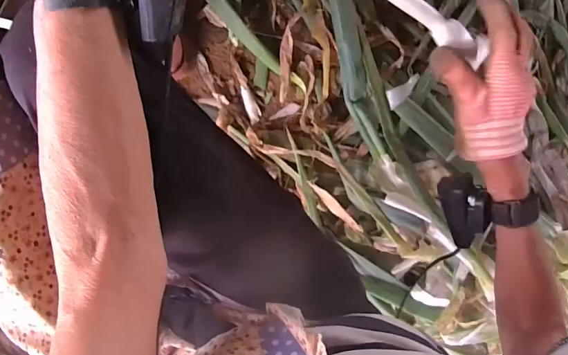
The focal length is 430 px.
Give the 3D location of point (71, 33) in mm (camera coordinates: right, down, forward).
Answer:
(-116, -70, 197)

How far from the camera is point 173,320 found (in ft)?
1.115

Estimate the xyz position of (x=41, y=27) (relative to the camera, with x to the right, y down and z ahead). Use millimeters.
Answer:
(-135, -74, 195)

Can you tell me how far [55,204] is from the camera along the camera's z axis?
0.229 m

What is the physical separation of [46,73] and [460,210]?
1.111 feet

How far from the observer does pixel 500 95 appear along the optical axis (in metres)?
0.305

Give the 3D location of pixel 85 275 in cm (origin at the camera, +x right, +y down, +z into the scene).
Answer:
(-11.7, 6.1, 22.9)

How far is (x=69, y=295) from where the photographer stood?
8.88 inches

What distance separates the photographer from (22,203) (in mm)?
282

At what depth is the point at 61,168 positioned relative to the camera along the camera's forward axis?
0.727 ft

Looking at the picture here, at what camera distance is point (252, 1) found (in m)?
0.654

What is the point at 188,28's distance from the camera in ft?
2.046

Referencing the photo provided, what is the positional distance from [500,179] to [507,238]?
0.060m

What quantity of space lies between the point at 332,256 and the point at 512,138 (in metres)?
0.186

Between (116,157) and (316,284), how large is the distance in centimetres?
21.1

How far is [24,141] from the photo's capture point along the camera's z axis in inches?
10.89
